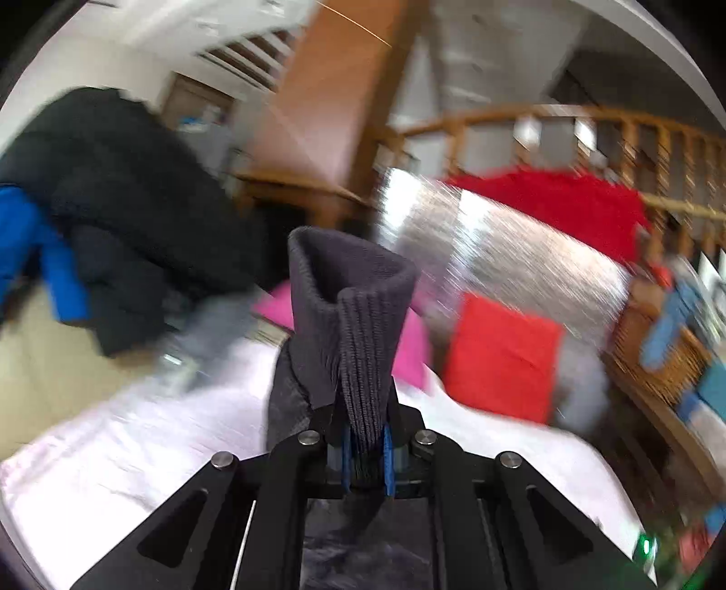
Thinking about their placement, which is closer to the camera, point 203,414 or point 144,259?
point 144,259

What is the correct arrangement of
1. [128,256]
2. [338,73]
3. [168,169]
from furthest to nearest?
1. [338,73]
2. [168,169]
3. [128,256]

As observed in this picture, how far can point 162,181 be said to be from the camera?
385 mm

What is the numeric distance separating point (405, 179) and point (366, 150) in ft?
0.56

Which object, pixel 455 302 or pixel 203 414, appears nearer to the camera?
pixel 203 414

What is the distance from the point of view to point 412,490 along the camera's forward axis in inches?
2.72

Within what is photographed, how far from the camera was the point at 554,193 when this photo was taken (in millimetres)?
755

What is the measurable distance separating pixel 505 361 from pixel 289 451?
0.88 m

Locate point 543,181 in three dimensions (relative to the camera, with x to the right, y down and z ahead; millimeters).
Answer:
(651, -463, 762)

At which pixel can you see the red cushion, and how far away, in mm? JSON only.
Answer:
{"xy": [499, 358], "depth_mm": 807}

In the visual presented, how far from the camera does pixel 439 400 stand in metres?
0.66

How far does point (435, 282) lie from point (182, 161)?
86.2cm

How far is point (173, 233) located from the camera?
41.2 centimetres

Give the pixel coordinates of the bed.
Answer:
(114, 458)

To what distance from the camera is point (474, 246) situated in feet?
2.92

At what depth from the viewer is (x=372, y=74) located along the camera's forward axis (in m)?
0.65

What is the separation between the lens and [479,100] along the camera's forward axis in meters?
2.79

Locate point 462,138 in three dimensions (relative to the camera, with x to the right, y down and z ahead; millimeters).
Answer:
(376, -648, 853)

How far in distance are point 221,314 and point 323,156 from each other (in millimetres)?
558
